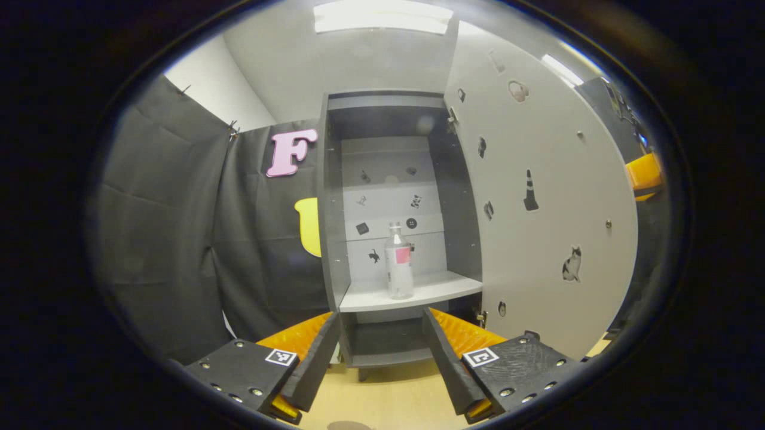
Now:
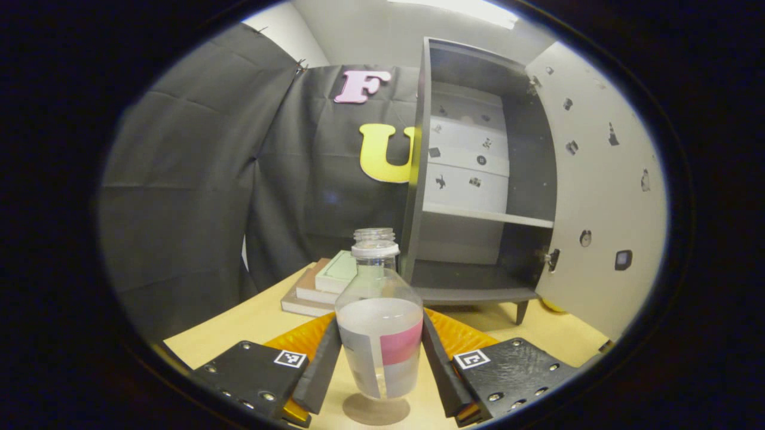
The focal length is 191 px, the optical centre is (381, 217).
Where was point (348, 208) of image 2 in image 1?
[302, 285]
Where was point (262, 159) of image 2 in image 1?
[216, 246]
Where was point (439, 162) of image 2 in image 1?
[369, 238]
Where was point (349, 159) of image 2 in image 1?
[292, 240]
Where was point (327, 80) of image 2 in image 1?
[258, 149]
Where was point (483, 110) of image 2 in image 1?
[408, 162]
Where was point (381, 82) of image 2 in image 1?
[309, 144]
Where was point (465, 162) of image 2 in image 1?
[395, 230]
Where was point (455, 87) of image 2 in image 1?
[374, 143]
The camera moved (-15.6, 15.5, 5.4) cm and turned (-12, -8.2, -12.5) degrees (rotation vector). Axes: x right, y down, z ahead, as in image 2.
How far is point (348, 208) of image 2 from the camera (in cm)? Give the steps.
Same point in image 1: (302, 285)
Lens distortion: too large to triangulate
Estimated depth: about 82.8 cm
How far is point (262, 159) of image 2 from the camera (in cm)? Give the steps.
Same point in image 1: (216, 246)
Lens distortion: too large to triangulate
Estimated depth: about 80.5 cm
